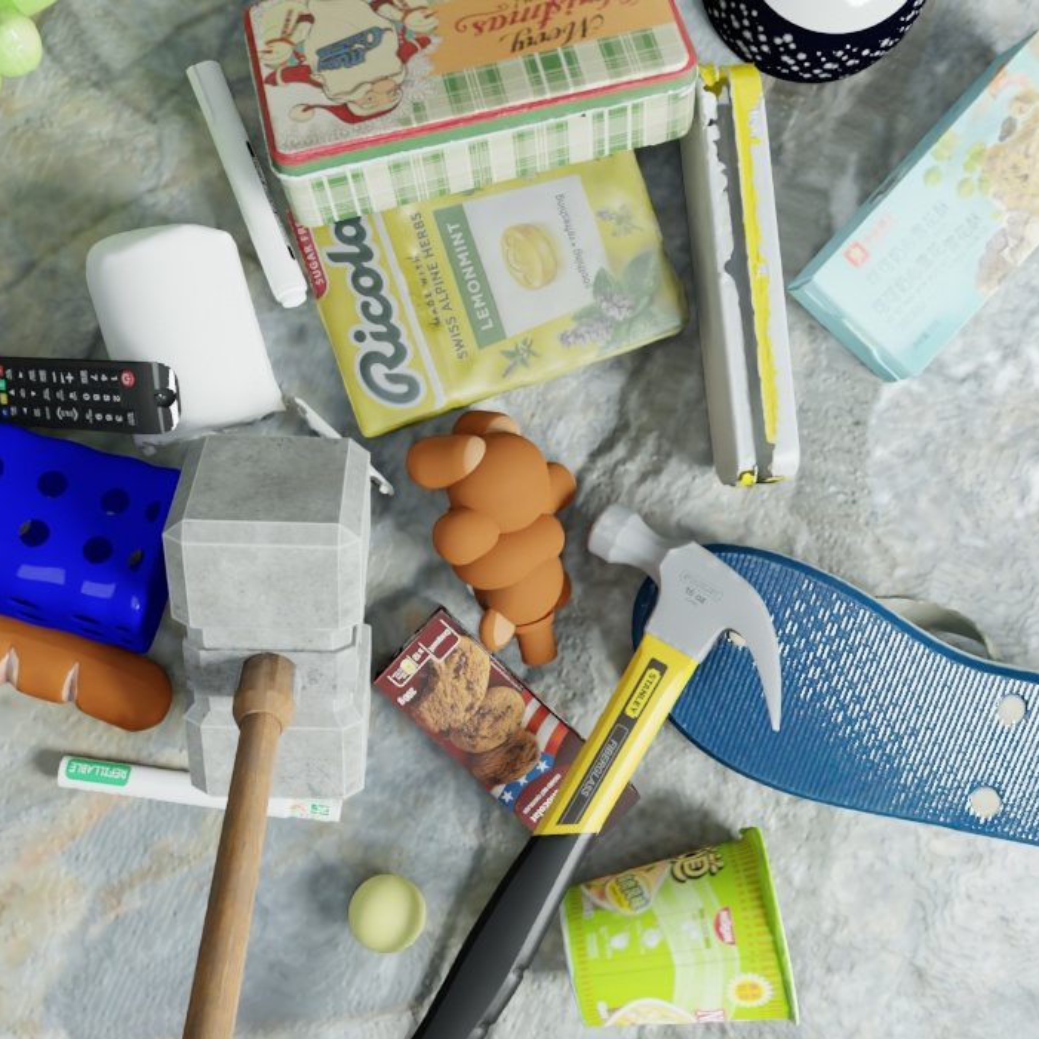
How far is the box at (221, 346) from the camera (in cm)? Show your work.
Edge pixels: (88, 251), (337, 436)
Real size ≈ 15.2 cm
Size in the image = √((337 − 88)² + (436 − 251)²) = 310 px
Focal length ≈ 1360 px
Depth = focal length × real size ÷ size in the image = 1360 × 15.2 ÷ 310 = 66.7 cm
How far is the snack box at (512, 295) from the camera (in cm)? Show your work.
Edge pixels: (327, 336), (660, 226)
Real size ≈ 17.7 cm
Size in the image = √((660 − 327)² + (336 − 226)²) = 351 px
Depth = focal length × real size ÷ size in the image = 1360 × 17.7 ÷ 351 = 68.6 cm
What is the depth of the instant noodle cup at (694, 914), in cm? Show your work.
Edge pixels: (561, 929), (783, 929)
Real size ≈ 11.3 cm
Size in the image = 783 − 561 = 222 px
Depth = focal length × real size ÷ size in the image = 1360 × 11.3 ÷ 222 = 69.2 cm
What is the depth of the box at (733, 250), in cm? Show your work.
Edge pixels: (716, 66), (760, 484)
Real size ≈ 21.1 cm
Size in the image = √((760 − 716)² + (484 − 66)²) = 420 px
Depth = focal length × real size ÷ size in the image = 1360 × 21.1 ÷ 420 = 68.3 cm
